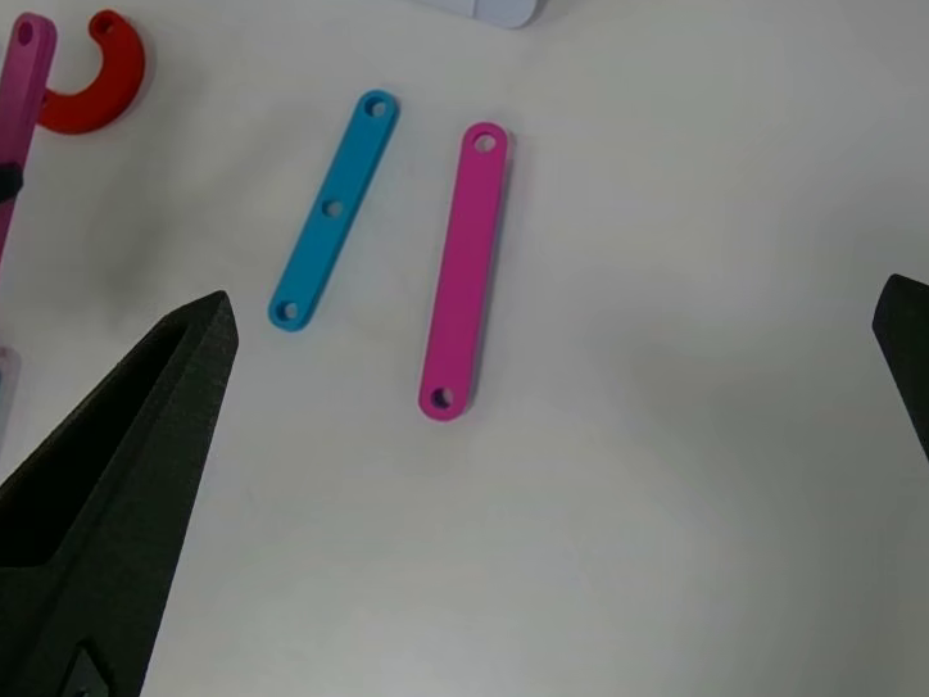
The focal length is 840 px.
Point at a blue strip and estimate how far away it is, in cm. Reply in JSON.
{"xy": [300, 286], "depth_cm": 37.1}
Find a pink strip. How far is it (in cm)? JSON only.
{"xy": [483, 158], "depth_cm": 36.7}
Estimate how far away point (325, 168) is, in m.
0.391
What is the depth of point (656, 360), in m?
0.349
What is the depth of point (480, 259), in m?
0.358
